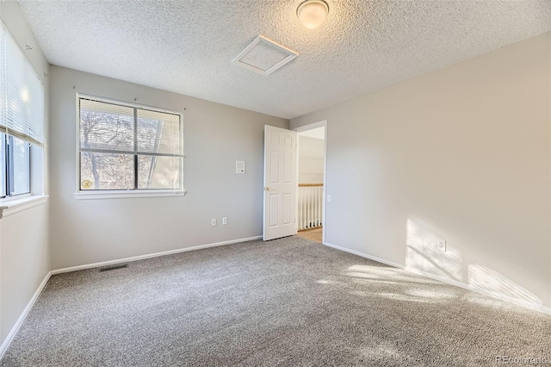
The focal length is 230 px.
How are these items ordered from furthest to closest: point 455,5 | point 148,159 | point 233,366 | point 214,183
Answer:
1. point 214,183
2. point 148,159
3. point 455,5
4. point 233,366

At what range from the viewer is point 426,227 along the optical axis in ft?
9.03

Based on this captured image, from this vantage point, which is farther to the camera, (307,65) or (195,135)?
(195,135)

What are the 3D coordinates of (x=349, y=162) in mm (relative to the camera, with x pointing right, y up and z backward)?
(1187, 336, -3617)

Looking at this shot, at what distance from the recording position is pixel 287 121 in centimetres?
485

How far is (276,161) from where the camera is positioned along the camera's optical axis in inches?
172

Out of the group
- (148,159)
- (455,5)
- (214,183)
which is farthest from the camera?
(214,183)

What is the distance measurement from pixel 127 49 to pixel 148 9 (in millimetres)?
752

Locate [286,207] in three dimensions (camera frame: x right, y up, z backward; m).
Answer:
(0.22, -0.48, -4.57)

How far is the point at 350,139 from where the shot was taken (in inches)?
142

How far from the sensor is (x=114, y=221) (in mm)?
3012

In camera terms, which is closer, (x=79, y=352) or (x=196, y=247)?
(x=79, y=352)

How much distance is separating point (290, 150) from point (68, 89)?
3392mm

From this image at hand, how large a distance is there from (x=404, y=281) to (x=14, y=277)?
354 cm

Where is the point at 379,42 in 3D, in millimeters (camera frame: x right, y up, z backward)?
(972, 1318, -2125)

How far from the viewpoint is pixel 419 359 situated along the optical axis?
144 centimetres

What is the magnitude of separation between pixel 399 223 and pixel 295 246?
1653mm

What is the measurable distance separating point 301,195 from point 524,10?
13.8 ft

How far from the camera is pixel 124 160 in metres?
3.09

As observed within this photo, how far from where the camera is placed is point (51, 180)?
8.66 ft

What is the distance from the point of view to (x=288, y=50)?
2.24m

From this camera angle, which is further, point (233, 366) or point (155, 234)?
point (155, 234)

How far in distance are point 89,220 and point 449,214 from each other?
432 cm
